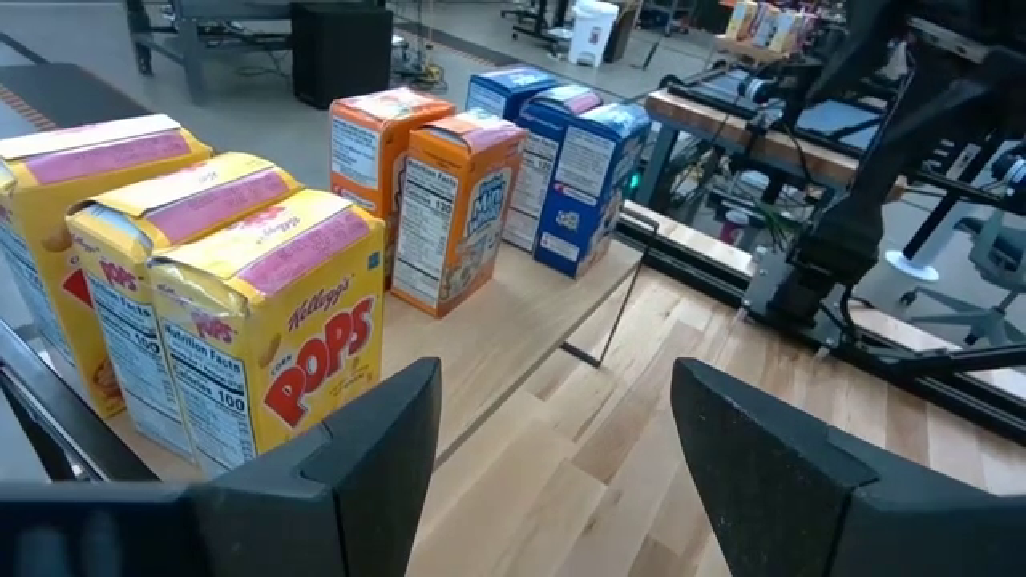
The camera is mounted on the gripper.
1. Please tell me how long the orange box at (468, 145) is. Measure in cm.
13.2
